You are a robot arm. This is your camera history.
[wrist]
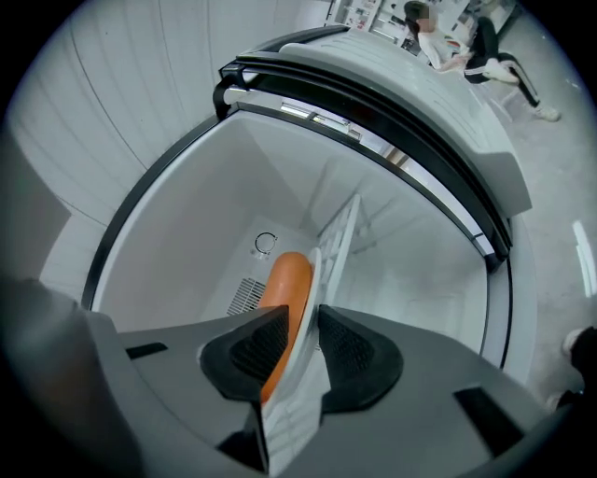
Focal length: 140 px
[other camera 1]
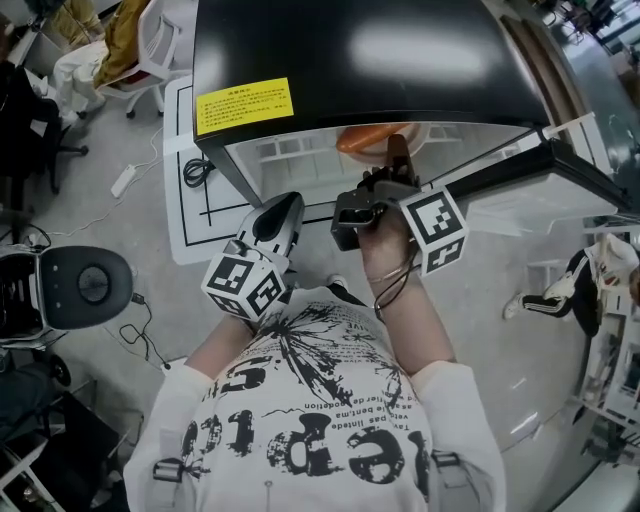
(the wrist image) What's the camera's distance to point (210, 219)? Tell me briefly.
0.150 m from the camera.
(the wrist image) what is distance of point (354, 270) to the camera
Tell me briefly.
That's 0.295 m.
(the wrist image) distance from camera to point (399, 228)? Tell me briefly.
Roughly 0.164 m from the viewpoint.
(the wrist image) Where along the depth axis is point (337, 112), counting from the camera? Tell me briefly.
Depth: 0.096 m.
